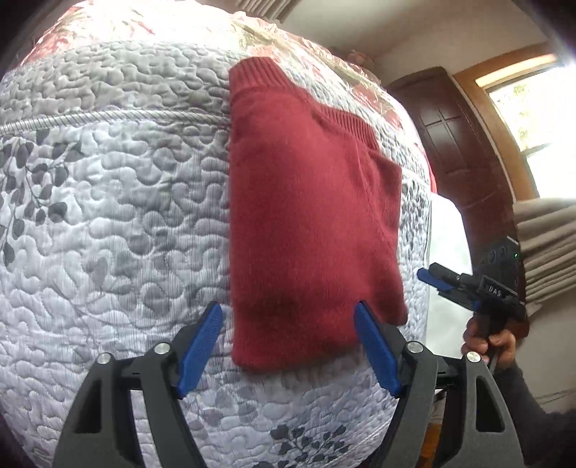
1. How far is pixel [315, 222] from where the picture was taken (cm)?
It's about 17.4 cm away.
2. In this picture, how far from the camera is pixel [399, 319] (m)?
Pixel [399, 319] sits about 0.247 m away.
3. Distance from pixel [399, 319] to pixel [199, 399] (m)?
roughly 0.246 m
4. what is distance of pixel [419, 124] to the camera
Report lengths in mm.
I'd estimate 1036 mm.
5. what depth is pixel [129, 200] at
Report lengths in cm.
Looks like 15.6 cm.
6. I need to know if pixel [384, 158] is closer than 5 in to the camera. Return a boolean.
False
